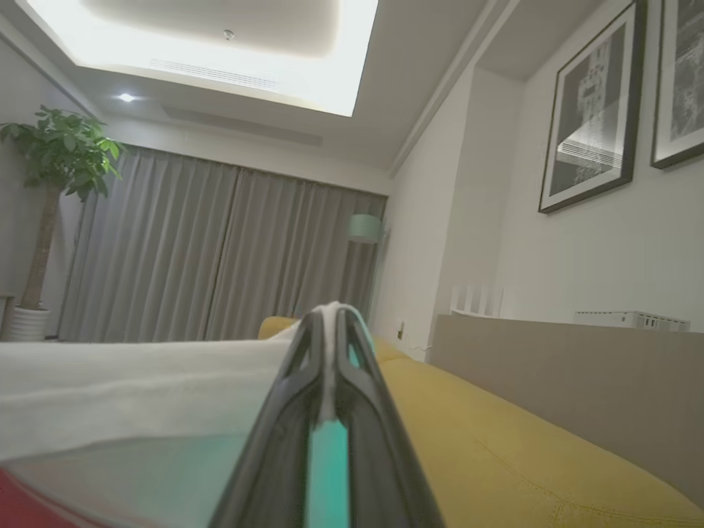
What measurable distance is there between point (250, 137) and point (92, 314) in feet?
7.705

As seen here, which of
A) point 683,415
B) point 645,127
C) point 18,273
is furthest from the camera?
point 18,273

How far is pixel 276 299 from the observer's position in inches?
139.17

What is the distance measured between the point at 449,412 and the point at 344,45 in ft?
7.428

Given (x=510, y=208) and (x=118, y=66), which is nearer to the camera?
(x=510, y=208)

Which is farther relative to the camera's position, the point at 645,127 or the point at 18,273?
the point at 18,273

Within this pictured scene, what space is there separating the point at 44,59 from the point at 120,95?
63.5 cm

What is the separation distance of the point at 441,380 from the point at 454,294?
2.605 ft

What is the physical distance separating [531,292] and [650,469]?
3.123 feet

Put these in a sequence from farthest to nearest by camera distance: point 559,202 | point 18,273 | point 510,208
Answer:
point 18,273 > point 510,208 > point 559,202

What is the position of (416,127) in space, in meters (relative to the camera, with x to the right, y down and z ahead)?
(0.471, -0.994, 2.772)

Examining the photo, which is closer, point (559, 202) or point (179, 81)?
point (559, 202)

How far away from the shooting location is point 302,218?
3.658 m

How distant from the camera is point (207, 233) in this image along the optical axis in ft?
11.538

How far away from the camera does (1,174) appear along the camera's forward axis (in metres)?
2.372

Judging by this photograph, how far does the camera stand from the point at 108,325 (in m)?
3.319

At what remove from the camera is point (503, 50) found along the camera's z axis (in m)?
1.802

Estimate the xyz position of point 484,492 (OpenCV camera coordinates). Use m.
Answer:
(0.187, 0.323, 0.493)

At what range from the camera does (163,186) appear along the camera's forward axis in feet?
11.543

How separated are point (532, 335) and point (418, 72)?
2012 millimetres

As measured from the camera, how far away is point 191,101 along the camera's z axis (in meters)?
3.160

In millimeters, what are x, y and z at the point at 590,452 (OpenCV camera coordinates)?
(348, 274, 519)

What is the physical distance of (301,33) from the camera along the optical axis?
224.6 cm
